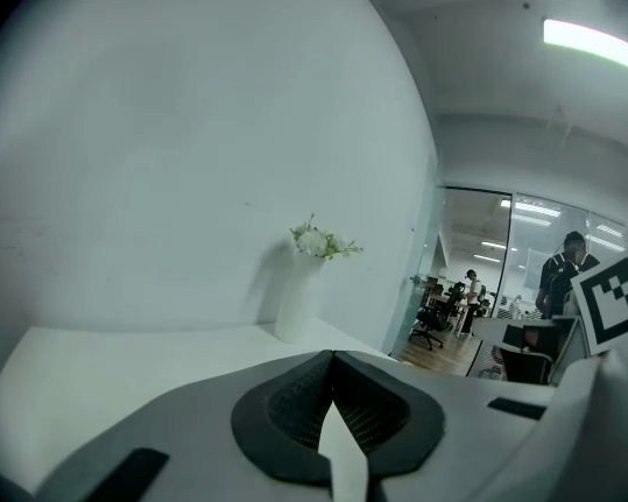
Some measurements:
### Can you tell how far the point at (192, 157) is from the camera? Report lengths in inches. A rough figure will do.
12 in

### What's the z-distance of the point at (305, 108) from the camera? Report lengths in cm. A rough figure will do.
46 cm

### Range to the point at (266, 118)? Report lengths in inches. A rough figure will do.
15 in

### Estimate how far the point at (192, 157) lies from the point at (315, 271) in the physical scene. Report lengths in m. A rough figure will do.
0.37 m

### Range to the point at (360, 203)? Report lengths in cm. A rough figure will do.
72 cm

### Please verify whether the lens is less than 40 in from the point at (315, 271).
yes

